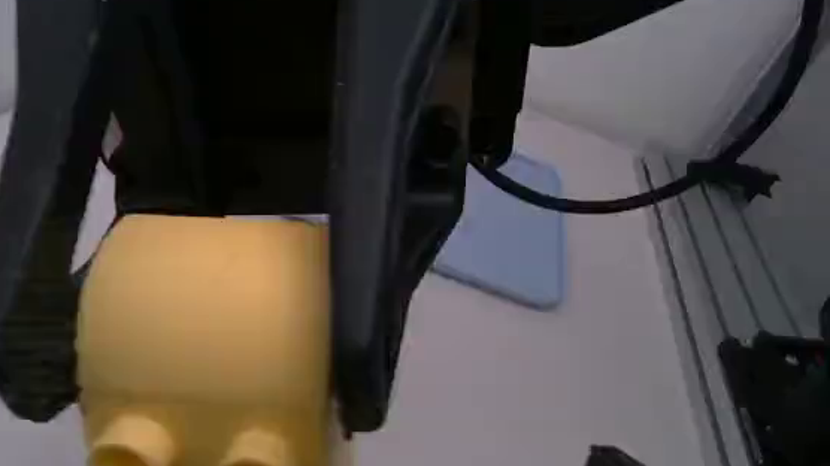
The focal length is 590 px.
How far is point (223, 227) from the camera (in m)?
0.07
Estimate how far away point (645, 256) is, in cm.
65.6
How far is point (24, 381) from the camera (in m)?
0.06
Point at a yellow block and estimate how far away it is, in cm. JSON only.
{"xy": [218, 462], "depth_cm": 6.8}
